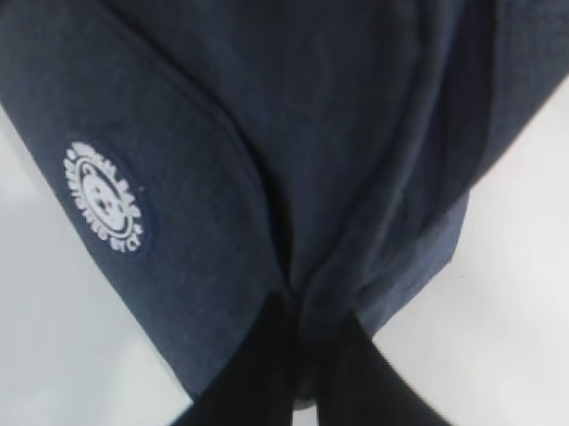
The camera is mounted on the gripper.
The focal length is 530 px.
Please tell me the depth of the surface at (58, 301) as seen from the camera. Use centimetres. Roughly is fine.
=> 22 centimetres
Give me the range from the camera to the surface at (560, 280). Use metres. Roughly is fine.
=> 0.23 metres
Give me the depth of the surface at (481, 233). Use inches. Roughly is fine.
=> 9 inches
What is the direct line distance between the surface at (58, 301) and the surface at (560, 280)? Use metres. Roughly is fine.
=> 0.21 metres
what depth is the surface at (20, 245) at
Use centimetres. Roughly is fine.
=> 22 centimetres
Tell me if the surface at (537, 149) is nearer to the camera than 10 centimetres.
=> Nope
